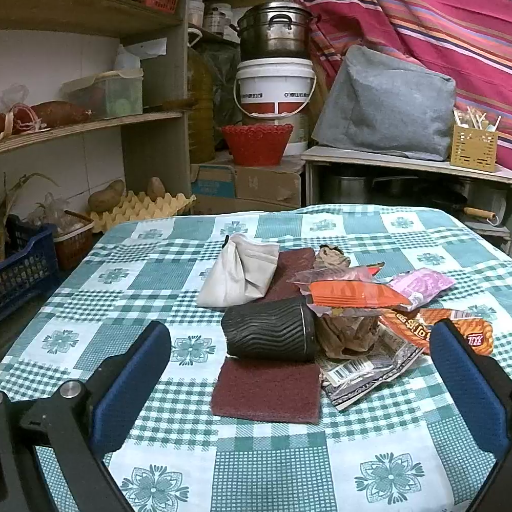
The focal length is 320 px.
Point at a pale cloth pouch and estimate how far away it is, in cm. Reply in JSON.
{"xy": [240, 277], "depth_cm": 34.3}
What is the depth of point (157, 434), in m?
0.19
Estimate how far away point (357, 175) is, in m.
1.09
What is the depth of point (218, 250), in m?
0.49
